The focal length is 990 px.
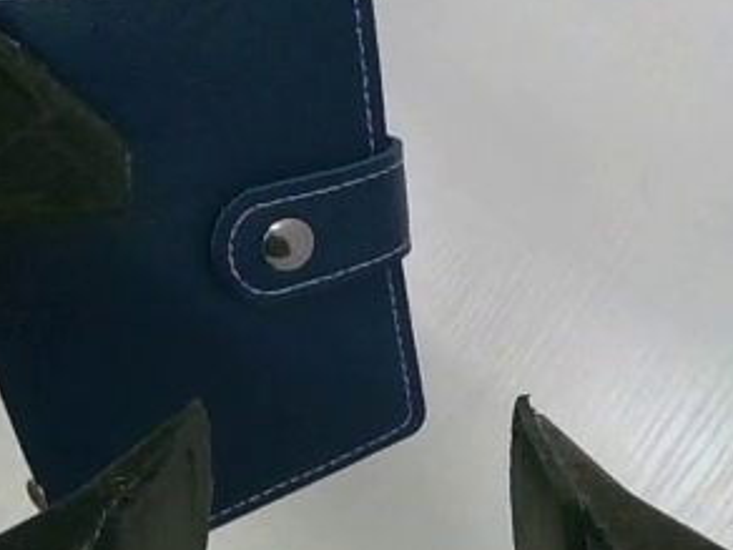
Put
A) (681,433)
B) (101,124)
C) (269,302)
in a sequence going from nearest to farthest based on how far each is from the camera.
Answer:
(101,124), (269,302), (681,433)

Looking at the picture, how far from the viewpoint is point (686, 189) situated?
418 millimetres

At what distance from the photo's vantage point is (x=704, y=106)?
1.385ft

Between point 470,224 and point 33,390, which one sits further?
point 470,224

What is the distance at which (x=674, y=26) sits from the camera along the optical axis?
42.6 centimetres

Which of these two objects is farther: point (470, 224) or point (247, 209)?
point (470, 224)

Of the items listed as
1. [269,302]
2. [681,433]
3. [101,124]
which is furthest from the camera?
[681,433]

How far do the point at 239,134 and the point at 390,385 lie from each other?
0.200ft

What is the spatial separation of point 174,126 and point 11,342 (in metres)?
0.04

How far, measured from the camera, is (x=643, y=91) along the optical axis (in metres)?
0.42

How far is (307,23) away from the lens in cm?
16.8

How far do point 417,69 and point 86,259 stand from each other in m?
0.28

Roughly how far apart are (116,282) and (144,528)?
65 millimetres

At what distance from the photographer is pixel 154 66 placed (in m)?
0.16

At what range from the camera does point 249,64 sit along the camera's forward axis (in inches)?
6.52

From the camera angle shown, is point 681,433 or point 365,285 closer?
point 365,285

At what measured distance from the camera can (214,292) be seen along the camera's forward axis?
17.4cm

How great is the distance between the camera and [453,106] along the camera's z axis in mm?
423

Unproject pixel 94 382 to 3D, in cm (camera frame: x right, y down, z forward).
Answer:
(-4.7, 1.9, 17.1)

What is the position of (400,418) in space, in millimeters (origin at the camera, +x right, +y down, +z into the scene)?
(7, 30, 203)

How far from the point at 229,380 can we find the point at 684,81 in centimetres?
31.0

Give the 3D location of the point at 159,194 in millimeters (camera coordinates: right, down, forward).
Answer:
(-34, -13, 165)

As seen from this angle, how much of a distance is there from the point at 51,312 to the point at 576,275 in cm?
28.7
